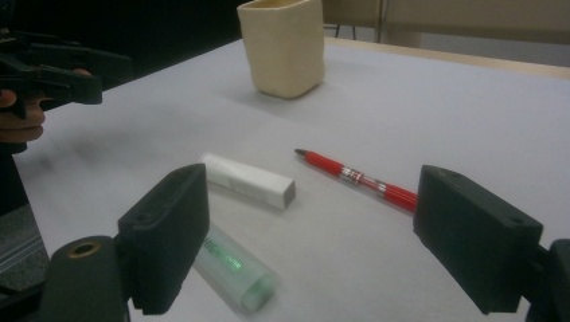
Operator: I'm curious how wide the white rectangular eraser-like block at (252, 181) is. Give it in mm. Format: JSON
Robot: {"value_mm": 25}
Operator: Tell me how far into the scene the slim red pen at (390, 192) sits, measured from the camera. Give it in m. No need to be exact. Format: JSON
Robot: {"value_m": 0.22}
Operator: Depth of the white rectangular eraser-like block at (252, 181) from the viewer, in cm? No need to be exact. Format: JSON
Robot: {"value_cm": 24}
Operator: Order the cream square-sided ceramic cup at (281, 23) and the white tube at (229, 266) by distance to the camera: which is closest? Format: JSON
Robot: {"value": "white tube"}
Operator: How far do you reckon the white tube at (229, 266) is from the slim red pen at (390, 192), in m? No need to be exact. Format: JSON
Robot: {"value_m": 0.13}
